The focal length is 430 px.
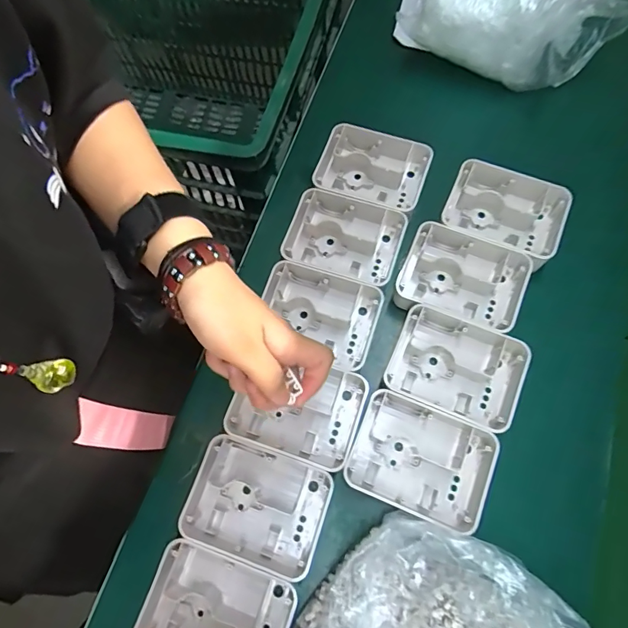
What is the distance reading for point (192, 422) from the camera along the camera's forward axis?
46.9 centimetres

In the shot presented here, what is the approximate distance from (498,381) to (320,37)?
1.834ft

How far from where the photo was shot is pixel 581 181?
1.021m

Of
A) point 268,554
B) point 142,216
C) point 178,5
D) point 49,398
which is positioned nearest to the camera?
point 49,398

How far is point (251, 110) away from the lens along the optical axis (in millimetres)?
1006

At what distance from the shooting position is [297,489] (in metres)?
0.439

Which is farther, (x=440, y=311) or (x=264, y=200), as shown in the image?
(x=264, y=200)

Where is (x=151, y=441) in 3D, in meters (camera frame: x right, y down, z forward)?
(-0.147, 0.116, 0.391)

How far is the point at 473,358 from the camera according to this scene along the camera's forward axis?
1.554 ft

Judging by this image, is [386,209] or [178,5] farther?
[178,5]

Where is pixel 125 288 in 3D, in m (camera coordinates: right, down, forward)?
(-0.126, -0.017, 0.288)

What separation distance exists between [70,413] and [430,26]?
0.576 metres

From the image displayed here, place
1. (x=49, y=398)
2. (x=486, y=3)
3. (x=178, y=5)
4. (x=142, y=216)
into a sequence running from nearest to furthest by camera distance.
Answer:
(x=49, y=398), (x=142, y=216), (x=486, y=3), (x=178, y=5)

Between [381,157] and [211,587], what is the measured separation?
0.516 meters

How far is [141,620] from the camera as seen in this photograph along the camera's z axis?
0.378 meters

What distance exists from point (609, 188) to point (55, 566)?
1.218 m

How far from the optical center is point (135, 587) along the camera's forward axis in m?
0.418

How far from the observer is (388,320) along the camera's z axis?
0.505 m

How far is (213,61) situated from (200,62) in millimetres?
38

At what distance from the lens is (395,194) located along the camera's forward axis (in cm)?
53.9

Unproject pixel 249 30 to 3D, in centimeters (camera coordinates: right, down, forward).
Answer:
(-12.7, -56.1, 85.2)

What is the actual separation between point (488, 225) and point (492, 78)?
20.9 centimetres

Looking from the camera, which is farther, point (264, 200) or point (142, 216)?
point (264, 200)
